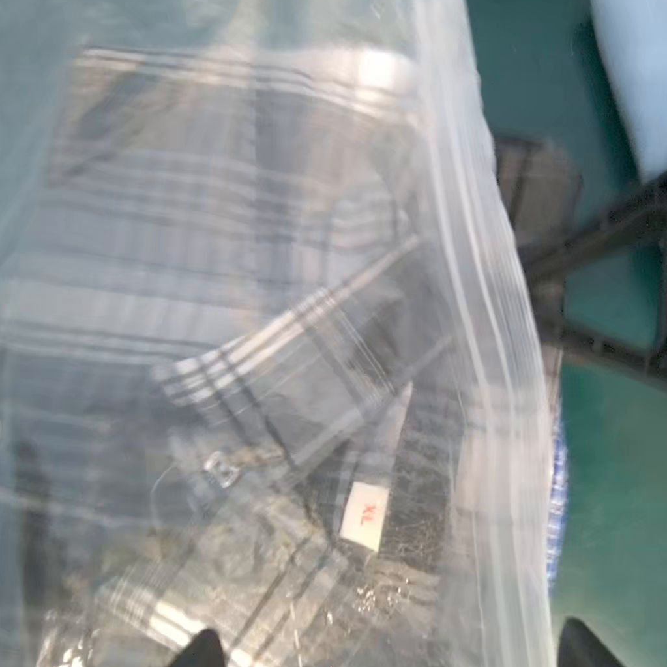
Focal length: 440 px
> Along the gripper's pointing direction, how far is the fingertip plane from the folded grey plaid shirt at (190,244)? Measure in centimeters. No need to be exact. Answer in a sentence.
Depth-wise, along the approach, the folded grey plaid shirt at (190,244) lies in front of the fingers by 14 centimeters.
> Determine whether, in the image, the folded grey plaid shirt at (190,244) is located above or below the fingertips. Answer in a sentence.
In the image, the folded grey plaid shirt at (190,244) is above the fingertips.
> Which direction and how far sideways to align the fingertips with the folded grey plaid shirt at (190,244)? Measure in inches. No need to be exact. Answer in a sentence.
The arm's lateral step to align the jaws with the folded grey plaid shirt at (190,244) is 4 inches to the left.
